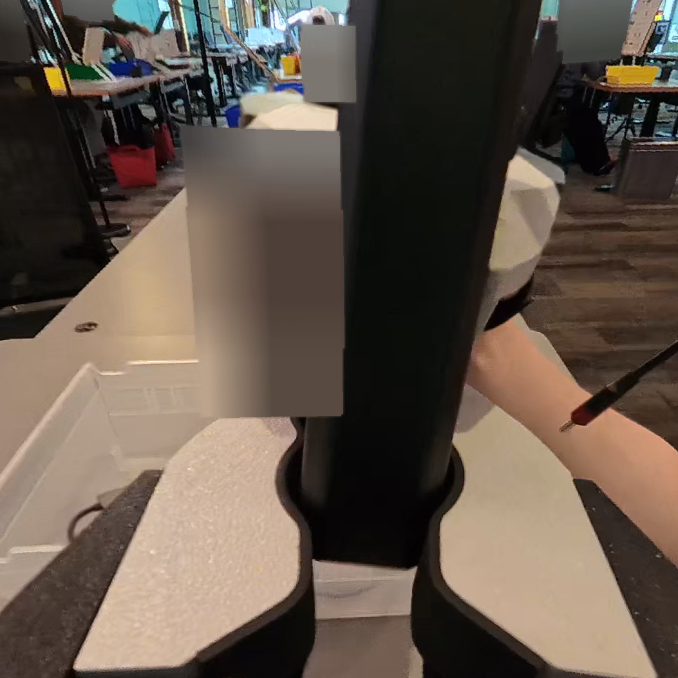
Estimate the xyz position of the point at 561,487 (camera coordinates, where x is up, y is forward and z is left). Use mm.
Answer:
(-27, 86, -40)

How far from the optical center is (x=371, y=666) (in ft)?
1.027

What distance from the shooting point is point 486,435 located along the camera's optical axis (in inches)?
3.94

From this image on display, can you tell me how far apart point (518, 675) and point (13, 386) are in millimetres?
709

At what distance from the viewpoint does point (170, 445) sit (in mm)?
509

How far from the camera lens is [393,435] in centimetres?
7.9

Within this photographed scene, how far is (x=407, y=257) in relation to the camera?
72 millimetres

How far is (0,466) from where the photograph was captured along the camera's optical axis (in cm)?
51.1

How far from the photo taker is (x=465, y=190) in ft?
0.229

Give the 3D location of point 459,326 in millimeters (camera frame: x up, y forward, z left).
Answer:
(1, 75, -18)

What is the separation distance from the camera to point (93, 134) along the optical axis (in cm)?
430.0

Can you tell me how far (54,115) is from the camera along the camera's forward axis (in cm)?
143.4

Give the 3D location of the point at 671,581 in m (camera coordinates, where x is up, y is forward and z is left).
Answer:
(-0.035, 0.067, -0.048)
